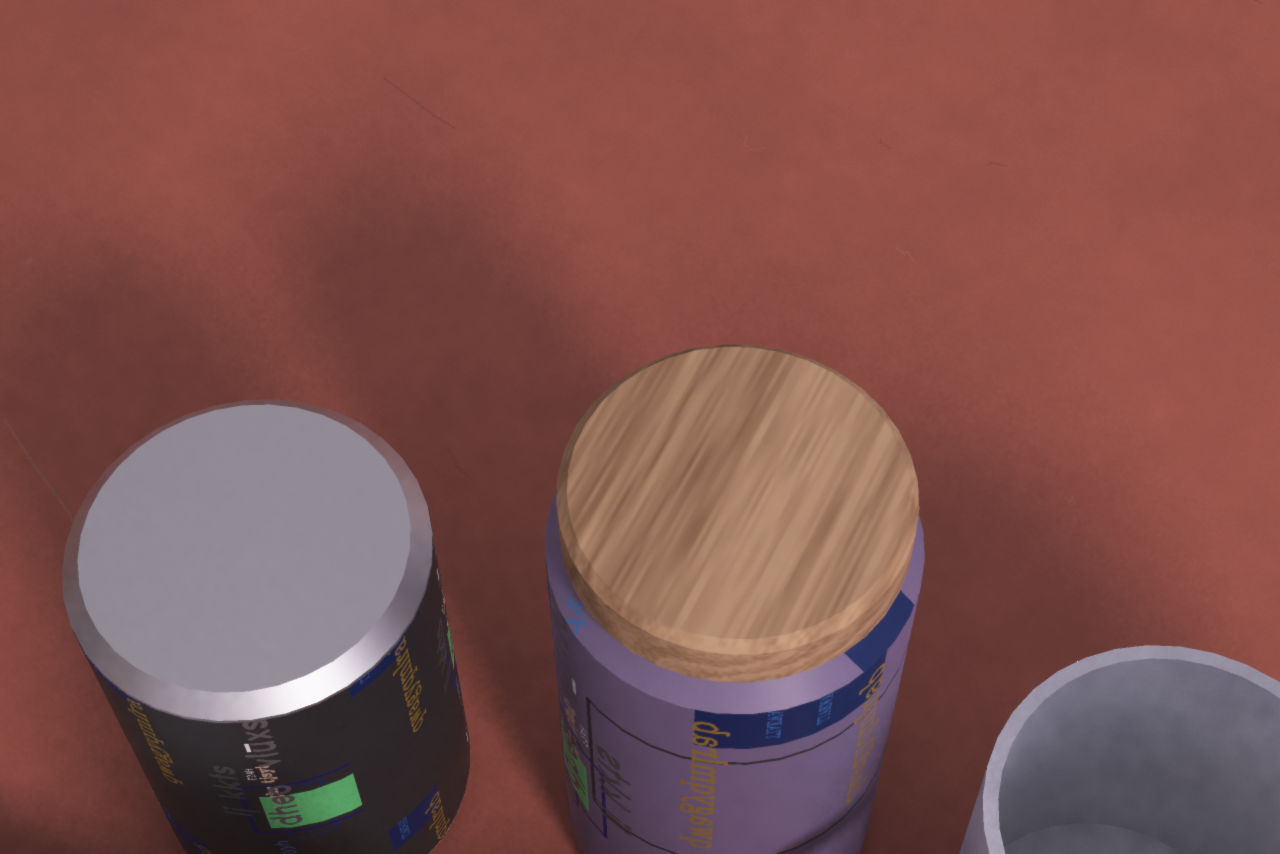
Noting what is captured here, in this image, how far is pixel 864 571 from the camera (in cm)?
37.3

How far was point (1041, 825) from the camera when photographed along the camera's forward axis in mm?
492

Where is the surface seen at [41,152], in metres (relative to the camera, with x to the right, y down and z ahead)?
(-0.176, -0.081, 0.616)

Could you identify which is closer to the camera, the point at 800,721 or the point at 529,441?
the point at 800,721

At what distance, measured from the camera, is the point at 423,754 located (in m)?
0.45

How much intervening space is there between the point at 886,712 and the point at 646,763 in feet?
0.17

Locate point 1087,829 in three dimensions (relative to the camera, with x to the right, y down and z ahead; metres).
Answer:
(0.106, 0.095, 0.495)

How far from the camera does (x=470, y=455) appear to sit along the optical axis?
1.829ft

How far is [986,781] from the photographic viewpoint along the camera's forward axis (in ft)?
1.34

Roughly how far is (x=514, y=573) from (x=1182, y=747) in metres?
0.17

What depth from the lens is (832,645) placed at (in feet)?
1.22

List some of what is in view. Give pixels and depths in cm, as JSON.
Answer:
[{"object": "jar", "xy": [730, 605], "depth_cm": 36.9}]

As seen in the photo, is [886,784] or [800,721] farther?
[886,784]

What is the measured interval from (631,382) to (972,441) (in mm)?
187

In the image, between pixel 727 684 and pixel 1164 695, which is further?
pixel 1164 695

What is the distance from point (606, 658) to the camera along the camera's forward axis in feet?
1.26

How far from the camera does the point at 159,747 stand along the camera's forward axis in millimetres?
421

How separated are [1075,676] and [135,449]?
0.20 metres
